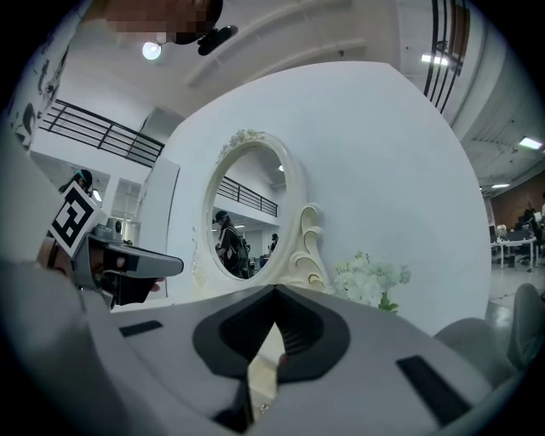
> What's the depth of the point at column 231, row 210 in this frame? Tell me briefly.
56.2 centimetres.
> In three-dimensional space, how far apart are the point at column 285, row 103 and the point at column 355, row 213? Tell me briefly.
61.7 centimetres
> Distance from camera to the point at column 277, row 336: does it exceed 40 centimetres?
Nope.
> The point at column 285, row 103 — depth? Tell me briefly.
51.0 centimetres or so.
> how much further back is the point at column 159, row 189 compared to the point at column 203, row 202
Tell me briefly.
The gap is 37.2 centimetres.
> From where this photo was taken, how far away is the point at column 302, row 256? Tell me briefly.
31.7 centimetres.
> What's the depth of the point at column 355, row 213 in this frame? Tell me briefly.
About 30.9 centimetres from the camera.
> Now find how far the point at column 302, row 256 is from the point at column 203, row 202. Tell me briefly.
About 55.7 centimetres, straight-line.
